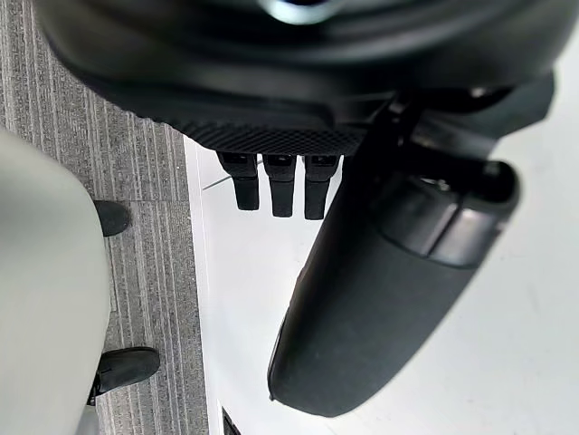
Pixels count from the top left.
What's the distance to point (507,325) from the camera position?
A: 126 mm
B: 266 mm
C: 1188 mm
D: 562 mm
A: 126 mm
From this vantage point, how far off is point (122,106)?
A: 23 mm
B: 36 mm
C: 56 mm
D: 14 mm
C: 56 mm
If I'm looking through this camera, how far away is point (168,339)?
A: 600 mm
B: 1304 mm
A: 600 mm
What is the depth value of point (529,157)?
A: 300 mm
B: 185 mm
C: 114 mm
C: 114 mm
Work out how far point (204,285) is from the camera's viewpoint.
A: 1306 mm
B: 858 mm
C: 564 mm
D: 370 mm
C: 564 mm
Now find how far point (125,405) is from point (168,339).
A: 282 mm
B: 144 mm
B: 144 mm
